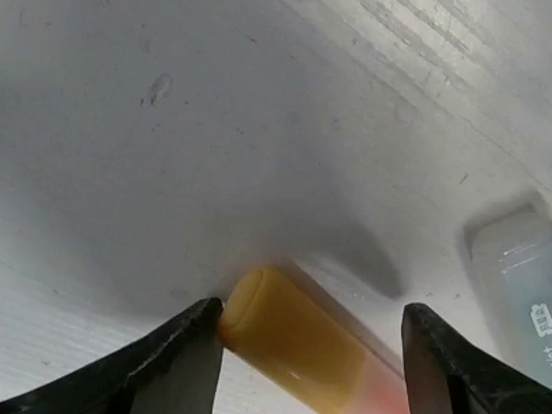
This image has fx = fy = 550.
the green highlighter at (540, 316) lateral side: Right
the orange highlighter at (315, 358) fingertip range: 13 mm
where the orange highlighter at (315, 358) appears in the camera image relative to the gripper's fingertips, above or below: Below
